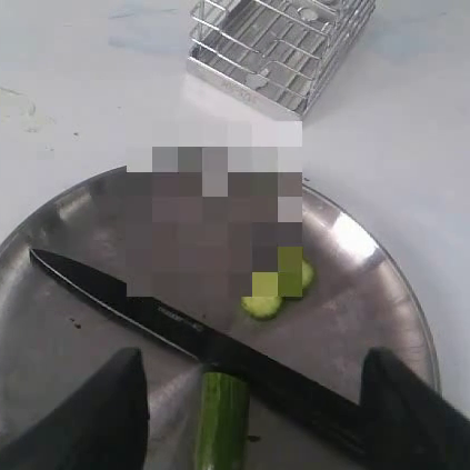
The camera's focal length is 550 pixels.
1. How far left or right of the fingertips is the knife near (330, 416), in m? No need to be exact. Reply in plain English.
Measured sideways from the fingers, the position of the knife near (330, 416) is 0.04 metres to the right.
2. How far forward of the tool tip is the green vegetable near (221, 438), along the tool axis, in m? No need to be exact. Reply in plain English.
The approach depth from the fingertips to the green vegetable near (221, 438) is about 0.12 metres.
3. Robot, how far up or down in your own frame do you need to shift to line up with the knife near (330, 416), in m? No need to be exact. Reply in plain English.
In the gripper frame, the vertical correction needed to align with the knife near (330, 416) is 0.12 metres down.
4. What's the left-right separation from the fingertips to the plate near (29, 341), in m? No need to be exact. Reply in plain English.
The lateral shift required before the jaws line up with the plate near (29, 341) is 0.12 metres to the left.
5. find the forward offset of the plate near (29, 341) from the fingertips along the gripper's pointing direction
Measure in m. No need to be exact. Reply in plain English.
The fingertips would come level with the plate near (29, 341) after a forward move of 0.16 metres.
